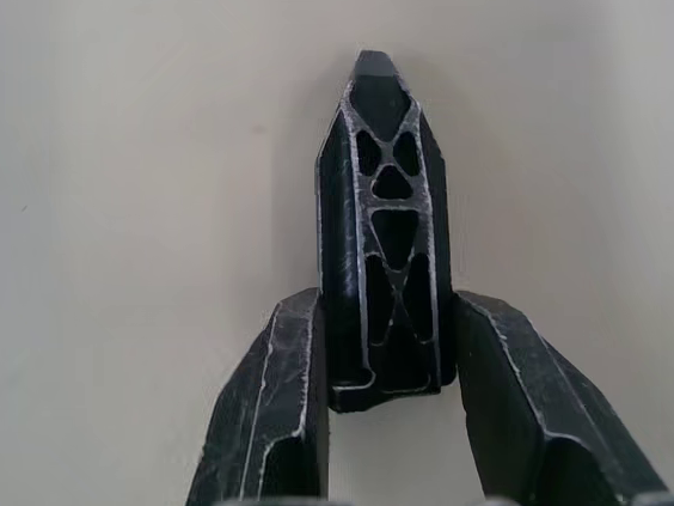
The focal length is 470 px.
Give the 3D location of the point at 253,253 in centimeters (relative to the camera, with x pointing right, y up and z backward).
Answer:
(-1.9, 0.0, -10.6)

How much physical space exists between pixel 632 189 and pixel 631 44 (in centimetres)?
3.6

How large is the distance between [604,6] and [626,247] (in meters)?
0.059

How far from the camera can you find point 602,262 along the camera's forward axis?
0.103m

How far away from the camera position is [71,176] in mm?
113

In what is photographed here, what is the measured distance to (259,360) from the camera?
70 millimetres

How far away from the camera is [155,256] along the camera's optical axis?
10.9 cm

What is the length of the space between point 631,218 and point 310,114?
0.257 ft

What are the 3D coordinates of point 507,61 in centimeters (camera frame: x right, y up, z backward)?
(4.0, 4.5, -10.9)

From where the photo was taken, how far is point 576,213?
10.5 centimetres

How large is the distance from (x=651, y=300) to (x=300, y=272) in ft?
0.259

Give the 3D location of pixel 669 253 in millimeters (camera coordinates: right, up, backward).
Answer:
(76, 0, -104)

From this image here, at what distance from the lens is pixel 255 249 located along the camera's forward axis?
0.106 meters

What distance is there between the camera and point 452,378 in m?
0.089

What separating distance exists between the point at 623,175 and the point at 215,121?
9.7 cm

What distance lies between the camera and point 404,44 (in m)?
0.109

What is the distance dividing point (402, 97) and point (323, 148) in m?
0.019

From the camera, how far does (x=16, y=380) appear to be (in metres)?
0.110
